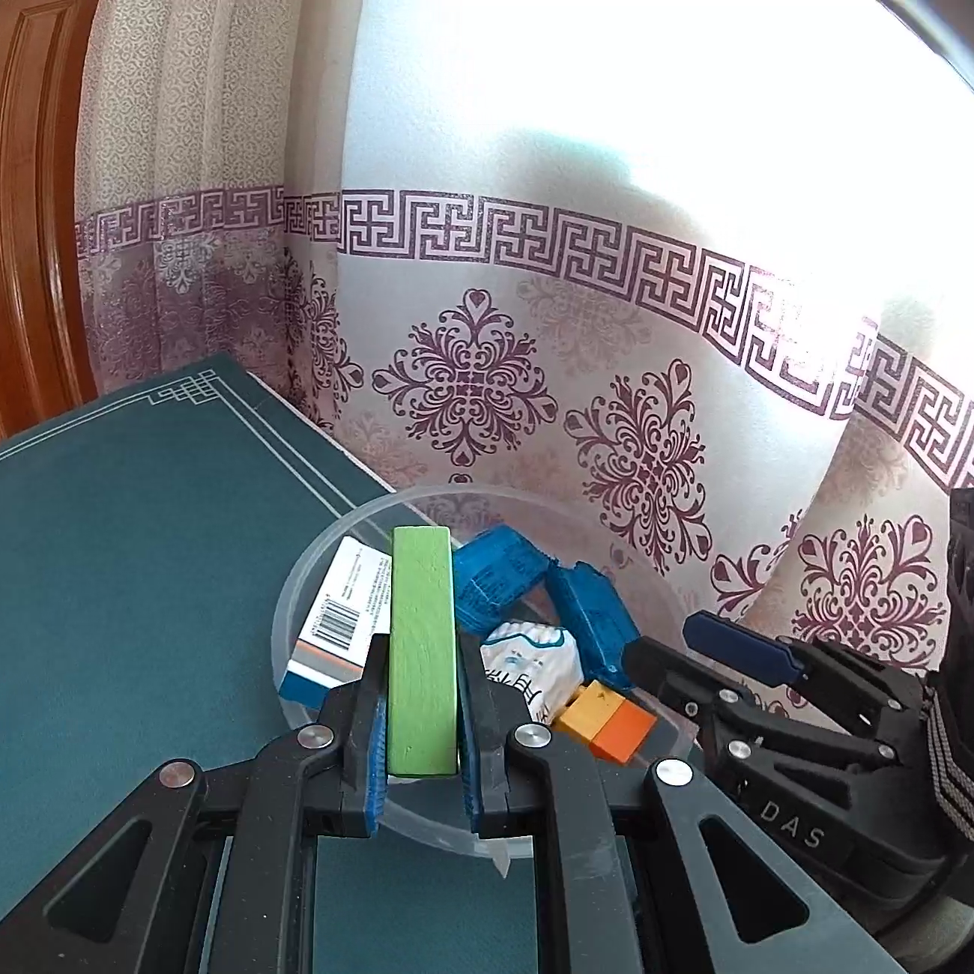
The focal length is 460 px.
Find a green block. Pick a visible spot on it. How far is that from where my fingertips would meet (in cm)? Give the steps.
Where the fingertips would meet: pixel (428, 647), depth ≈ 13.1 cm
Green block: pixel (423, 685), depth ≈ 9.3 cm
Ahead = object depth − fingertip depth = 9.3 − 13.1 = -3.8 cm
Right of the fingertips ≈ -0.1 cm
Down from the fingertips ≈ -0.2 cm
Straight-line distance = √(ahead² + right² + down²) = √((-3.8)² + (-0.1)² + (-0.2)²) = 3.8 cm
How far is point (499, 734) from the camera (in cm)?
8.1
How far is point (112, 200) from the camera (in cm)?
28.7
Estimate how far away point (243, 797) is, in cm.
6.8
